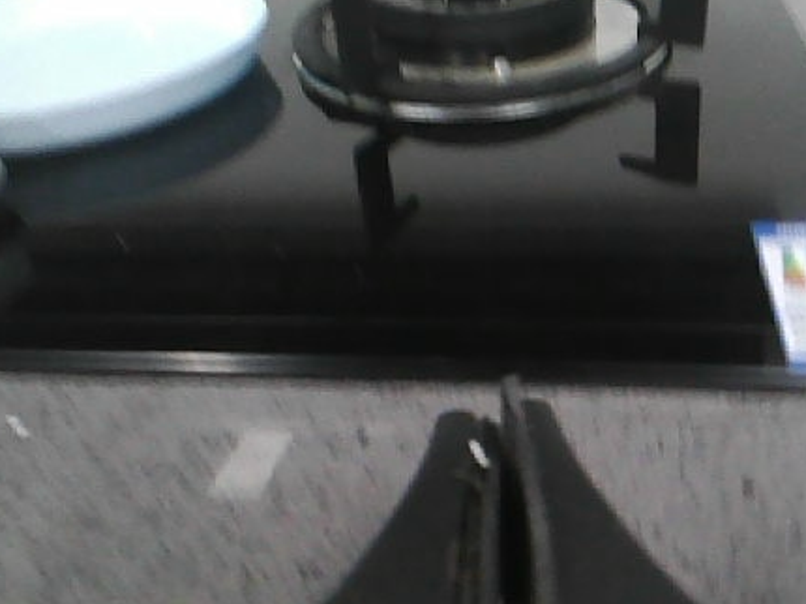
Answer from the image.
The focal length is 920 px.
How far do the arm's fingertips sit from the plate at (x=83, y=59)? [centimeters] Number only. 40.2
